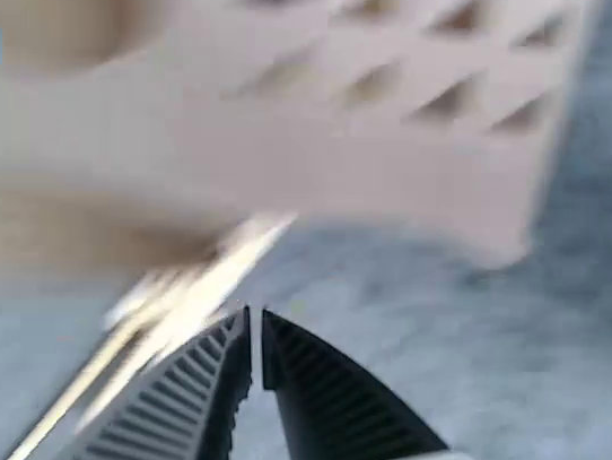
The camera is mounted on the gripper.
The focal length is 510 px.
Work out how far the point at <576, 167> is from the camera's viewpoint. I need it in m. 0.164 m.
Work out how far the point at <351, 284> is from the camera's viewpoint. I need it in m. 0.190 m.
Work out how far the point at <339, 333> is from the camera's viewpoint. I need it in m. 0.199 m.
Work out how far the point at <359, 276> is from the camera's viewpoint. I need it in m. 0.188 m.
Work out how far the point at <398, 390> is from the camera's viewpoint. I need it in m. 0.208 m.
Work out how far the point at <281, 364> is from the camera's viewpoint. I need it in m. 0.106 m.
